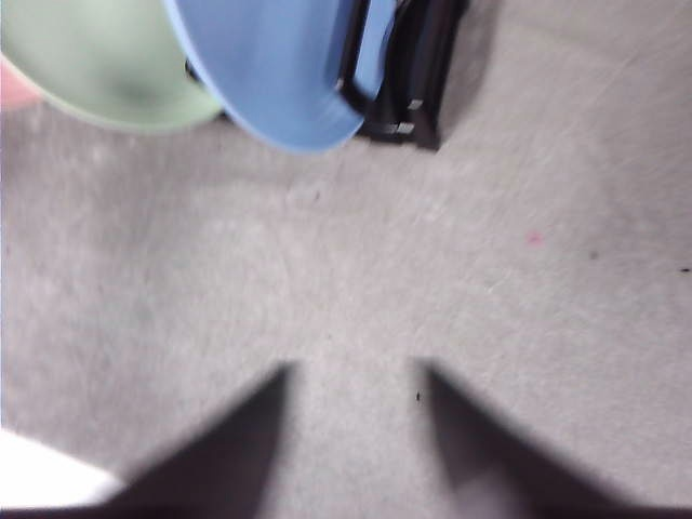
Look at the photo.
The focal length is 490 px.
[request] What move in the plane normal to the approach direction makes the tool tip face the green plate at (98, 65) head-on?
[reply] 0.177 meters to the left, 0.074 meters up
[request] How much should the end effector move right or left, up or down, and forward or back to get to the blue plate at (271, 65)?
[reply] 0.046 meters to the left, 0.074 meters up, 0.183 meters forward
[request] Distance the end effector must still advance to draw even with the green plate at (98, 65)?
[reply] 0.260 meters
